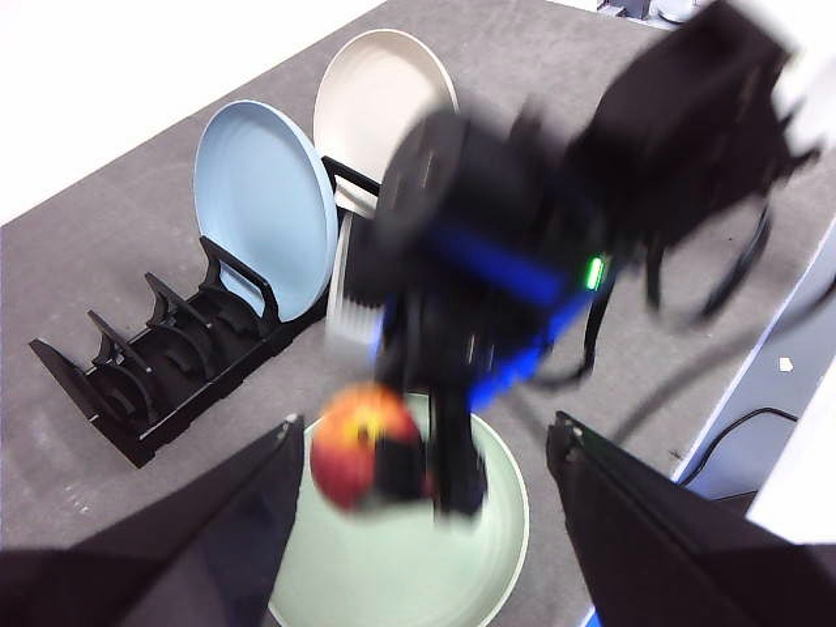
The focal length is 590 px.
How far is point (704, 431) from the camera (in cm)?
48.2
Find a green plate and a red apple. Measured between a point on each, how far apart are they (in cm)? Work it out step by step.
Green plate: pixel (396, 567), depth: about 43.1 cm
Red apple: pixel (367, 412), depth: about 25.1 cm
Difference in the image plane: about 14.2 cm
Depth difference = 43.1 - 25.1 = 18.0 cm
Total distance = sqrt(difference in the image plane^2 + depth difference^2) = sqrt(14.2^2 + 18.0^2) = 22.9 cm
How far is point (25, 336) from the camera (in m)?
0.62
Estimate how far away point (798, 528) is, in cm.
43.0
